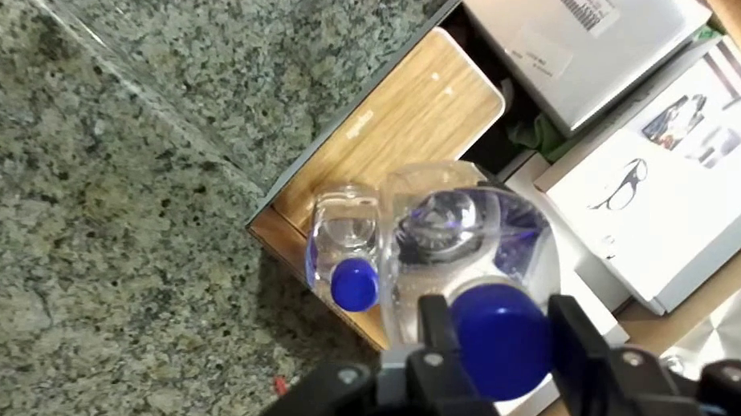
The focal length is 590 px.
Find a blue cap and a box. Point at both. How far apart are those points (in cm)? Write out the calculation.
Blue cap: pixel (501, 325), depth: about 15.8 cm
Box: pixel (683, 174), depth: about 47.9 cm
Offset across the image: about 22.8 cm
Depth offset = 47.9 - 15.8 = 32.1 cm
Straight-line distance = sqrt(offset across the image^2 + depth offset^2) = sqrt(22.8^2 + 32.1^2) = 39.4 cm
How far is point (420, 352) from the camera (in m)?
0.133
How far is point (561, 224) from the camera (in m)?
0.518
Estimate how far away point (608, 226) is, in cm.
49.0
